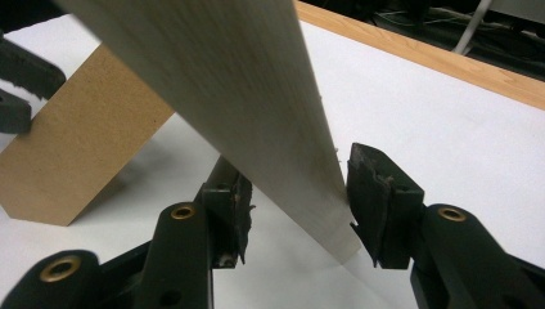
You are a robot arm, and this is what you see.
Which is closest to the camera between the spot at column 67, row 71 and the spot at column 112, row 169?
spot at column 112, row 169

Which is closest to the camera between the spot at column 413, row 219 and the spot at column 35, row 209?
spot at column 413, row 219

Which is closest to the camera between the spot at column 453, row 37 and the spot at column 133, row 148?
spot at column 133, row 148

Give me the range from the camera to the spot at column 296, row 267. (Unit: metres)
0.184

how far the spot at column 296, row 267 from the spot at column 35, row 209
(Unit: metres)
0.186

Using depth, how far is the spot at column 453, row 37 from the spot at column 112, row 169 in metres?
1.817

